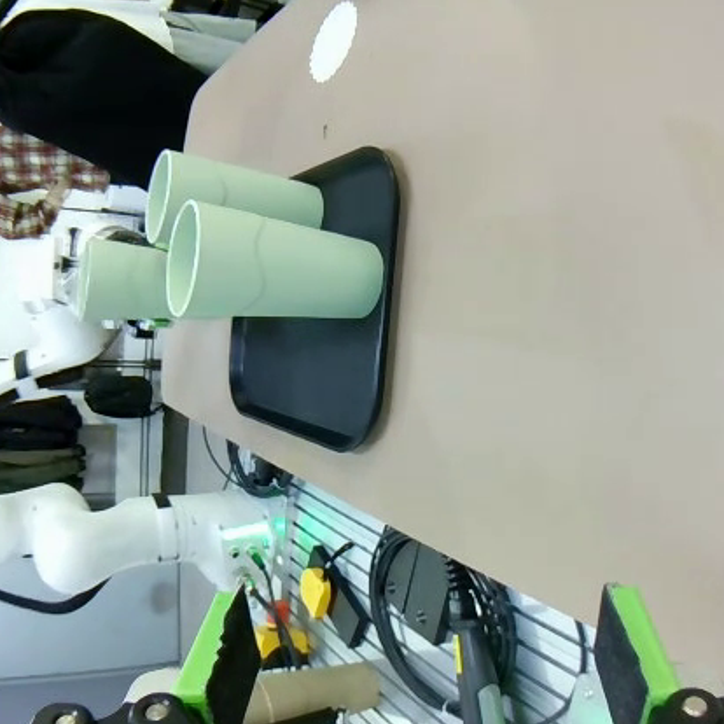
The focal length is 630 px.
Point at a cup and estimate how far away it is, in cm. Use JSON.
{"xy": [235, 263], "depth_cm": 41.9}
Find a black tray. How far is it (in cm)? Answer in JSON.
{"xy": [305, 376], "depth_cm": 61.9}
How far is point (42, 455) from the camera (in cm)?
356.2
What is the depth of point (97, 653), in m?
4.140
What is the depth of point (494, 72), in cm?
39.6
